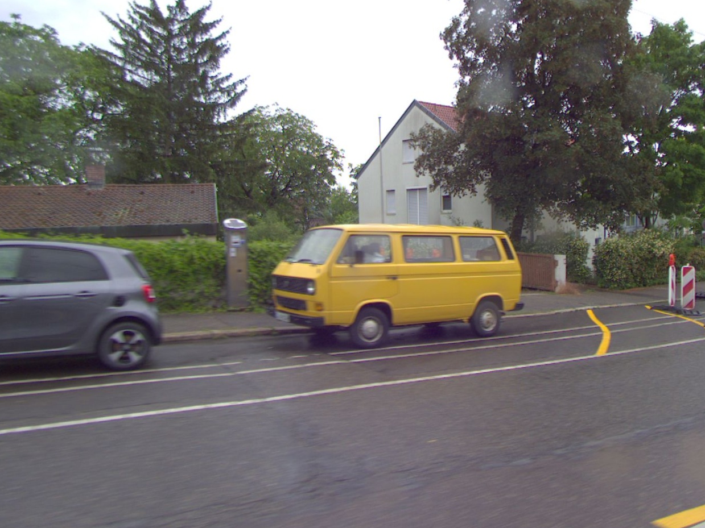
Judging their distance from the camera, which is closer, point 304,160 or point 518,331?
point 518,331

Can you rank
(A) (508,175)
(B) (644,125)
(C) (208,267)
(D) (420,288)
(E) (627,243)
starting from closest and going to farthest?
(D) (420,288), (C) (208,267), (E) (627,243), (A) (508,175), (B) (644,125)

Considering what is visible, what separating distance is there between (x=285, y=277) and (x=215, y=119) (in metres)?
28.8

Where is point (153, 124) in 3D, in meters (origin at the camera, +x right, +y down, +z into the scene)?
(-12.15, -8.23, 34.76)

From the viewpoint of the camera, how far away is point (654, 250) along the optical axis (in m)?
20.3

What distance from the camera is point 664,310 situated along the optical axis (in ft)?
44.0

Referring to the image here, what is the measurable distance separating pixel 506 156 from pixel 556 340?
45.5ft

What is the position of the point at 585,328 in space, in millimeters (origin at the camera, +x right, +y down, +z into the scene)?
(4361, 1166, 10298)

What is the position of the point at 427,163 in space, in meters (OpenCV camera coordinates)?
(3.47, -4.43, 25.53)

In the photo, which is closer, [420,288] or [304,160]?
[420,288]

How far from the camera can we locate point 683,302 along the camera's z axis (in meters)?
13.8

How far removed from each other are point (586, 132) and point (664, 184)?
7457 millimetres

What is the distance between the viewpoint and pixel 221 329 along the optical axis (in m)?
9.47

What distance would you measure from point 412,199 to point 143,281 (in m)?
25.7

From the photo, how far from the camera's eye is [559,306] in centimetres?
1394

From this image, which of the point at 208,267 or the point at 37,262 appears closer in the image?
the point at 37,262

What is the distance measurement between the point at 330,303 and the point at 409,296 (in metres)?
1.46

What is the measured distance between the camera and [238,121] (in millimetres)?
37625

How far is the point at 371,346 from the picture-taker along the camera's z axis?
28.4 ft

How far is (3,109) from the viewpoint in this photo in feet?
87.8

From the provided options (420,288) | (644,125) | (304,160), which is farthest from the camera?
(304,160)

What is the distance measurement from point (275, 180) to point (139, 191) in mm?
28018

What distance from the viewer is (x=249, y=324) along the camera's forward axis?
31.8 ft
